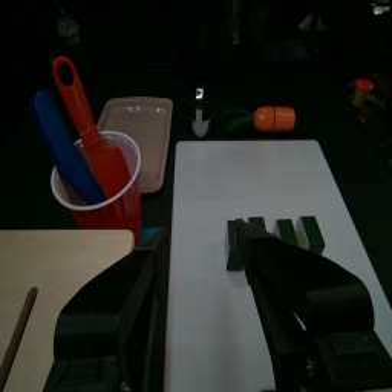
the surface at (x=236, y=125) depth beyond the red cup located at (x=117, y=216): 19.9 cm
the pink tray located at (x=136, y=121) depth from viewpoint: 48.5 cm
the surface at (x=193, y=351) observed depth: 26.4 cm
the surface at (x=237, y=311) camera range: 28.7 cm
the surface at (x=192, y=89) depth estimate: 54.5 cm
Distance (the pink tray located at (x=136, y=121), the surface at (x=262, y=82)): 30.0 cm
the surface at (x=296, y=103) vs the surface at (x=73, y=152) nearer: The surface at (x=73, y=152)
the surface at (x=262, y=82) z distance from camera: 56.3 cm
